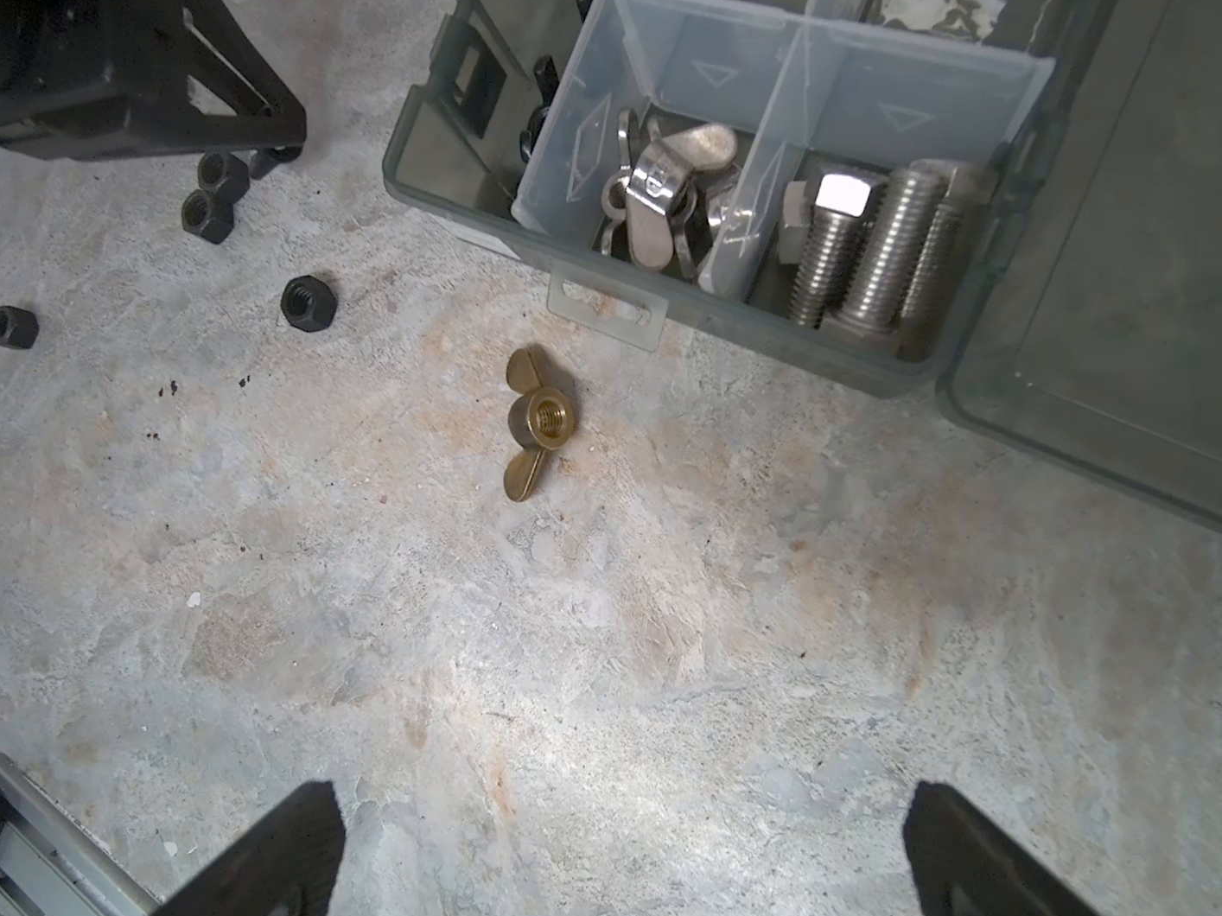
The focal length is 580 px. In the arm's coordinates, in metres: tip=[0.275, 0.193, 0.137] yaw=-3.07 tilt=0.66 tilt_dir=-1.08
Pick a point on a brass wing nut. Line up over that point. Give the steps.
Brass wing nut: pixel (541, 414)
Where the gripper would land: (717, 669)
Gap right in the picture ~ -0.066 m
Gap up in the picture ~ 0.090 m
Picture right, in the arm's axes = (cos(yaw), sin(yaw)) = (cos(-3.07), sin(-3.07)) = (-0.997, -0.072)
Picture up, in the arm's axes = (-sin(yaw), cos(yaw)) = (0.072, -0.997)
Move = gap right * picture right + gap up * picture up = -0.066 * (-0.997, -0.072) + 0.090 * (0.072, -0.997) = (0.072, -0.085) m
Target = tip + move = (0.275, 0.193) + (0.072, -0.085) = (0.347, 0.108) m
Distance to move = sqrt(0.072**2 + (-0.085)**2) = 0.111 m
Already lined up (within 0.02 m)? 0.111 >= 0.02, so no
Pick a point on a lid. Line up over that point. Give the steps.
Lid: pixel (1221, 339)
Where the gripper would land: (717, 669)
Gap right in the picture ~ 0.156 m
Gap up in the picture ~ 0.100 m
Picture right, in the arm's axes = (cos(yaw), sin(yaw)) = (cos(-3.07), sin(-3.07)) = (-0.997, -0.072)
Picture up, in the arm's axes = (-sin(yaw), cos(yaw)) = (0.072, -0.997)
Move = gap right * picture right + gap up * picture up = 0.156 * (-0.997, -0.072) + 0.100 * (0.072, -0.997) = (-0.148, -0.111) m
Target = tip + move = (0.275, 0.193) + (-0.148, -0.111) = (0.127, 0.082) m
Distance to move = sqrt((-0.148)**2 + (-0.111)**2) = 0.185 m
Already lined up (within 0.02 m)? 0.185 >= 0.02, so no
